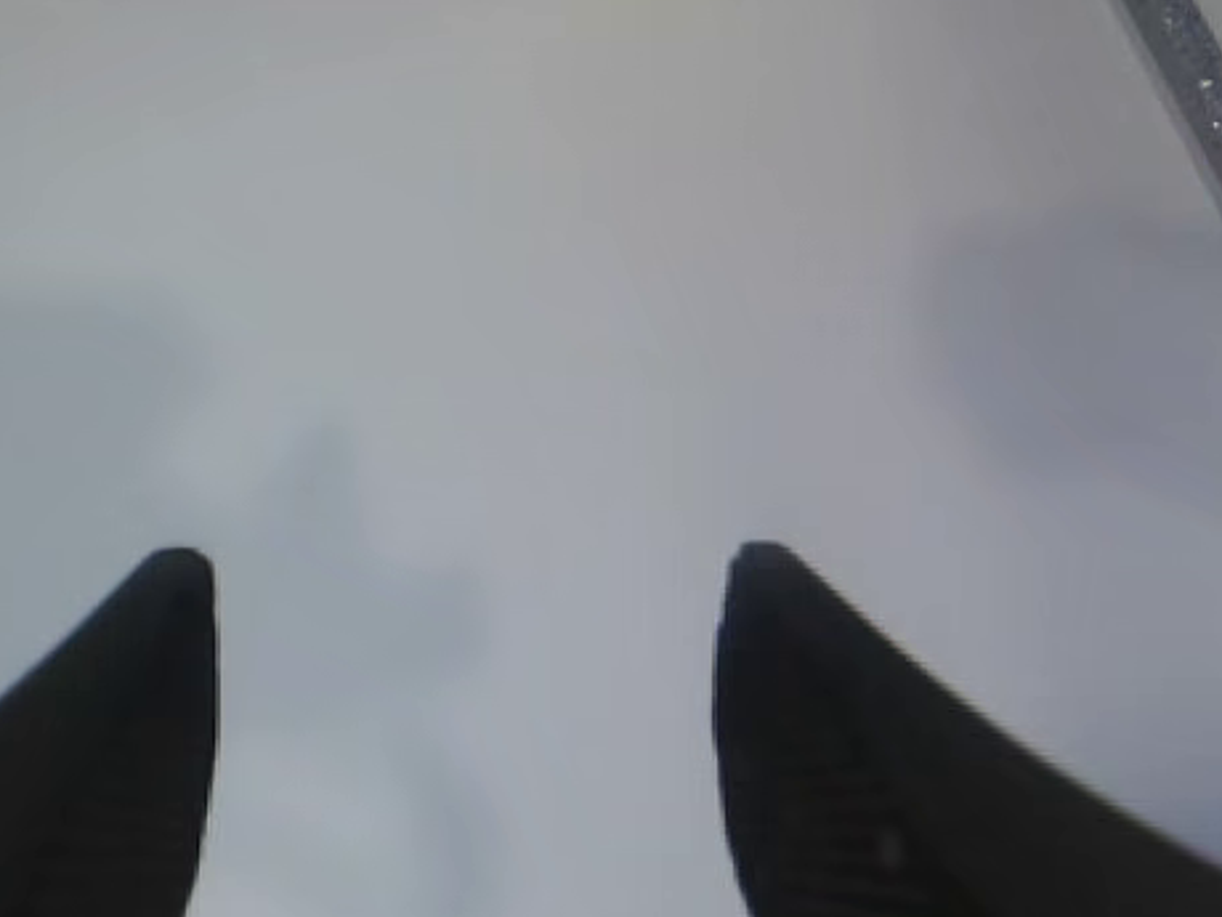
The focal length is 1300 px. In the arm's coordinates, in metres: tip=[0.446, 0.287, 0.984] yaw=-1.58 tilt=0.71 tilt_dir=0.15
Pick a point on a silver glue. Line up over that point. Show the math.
Silver glue: at (1183, 57)
Going straight down, the gripper lands at: (575, 703)
Gap right in the picture ≈ 0.166 m
Gap up in the picture ≈ 0.166 m
Picture right, in the arm's axes = (cos(yaw), sin(yaw)) = (cos(-1.58), sin(-1.58)) = (-0.009, -1.000)
Picture up, in the arm's axes = (-sin(yaw), cos(yaw)) = (1.000, -0.009)
Move = gap right × picture right + gap up × picture up = 0.166 × (-0.009, -1.000) + 0.166 × (1.000, -0.009) = (0.165, -0.167) m
Goal = tip + move = (0.446, 0.287) + (0.165, -0.167) = (0.611, 0.120) m
Distance to move = √(0.165² + (-0.167)²) = 0.235 m
Already lined up (within 0.02 m)? 0.235 ≥ 0.02, so no
